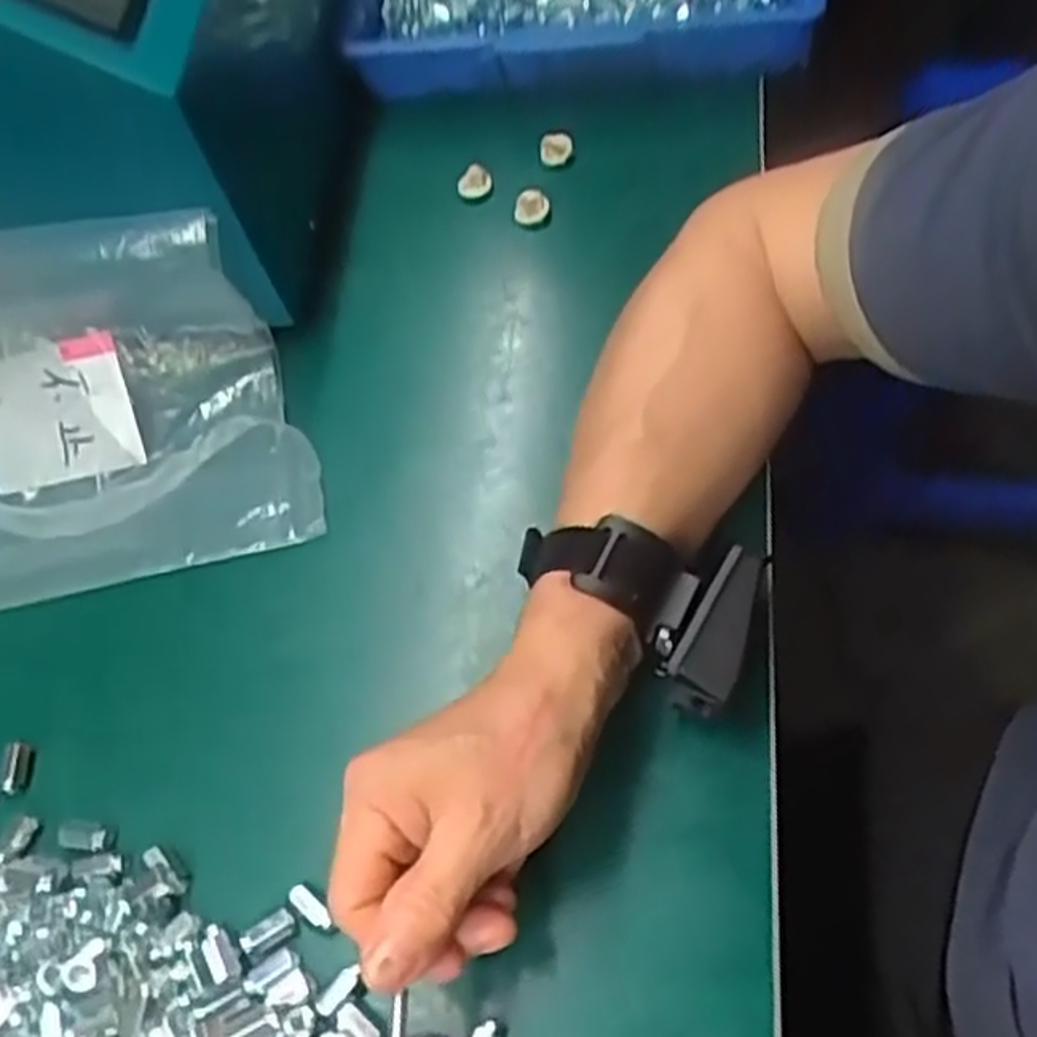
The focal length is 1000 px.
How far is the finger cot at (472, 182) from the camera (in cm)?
59.6
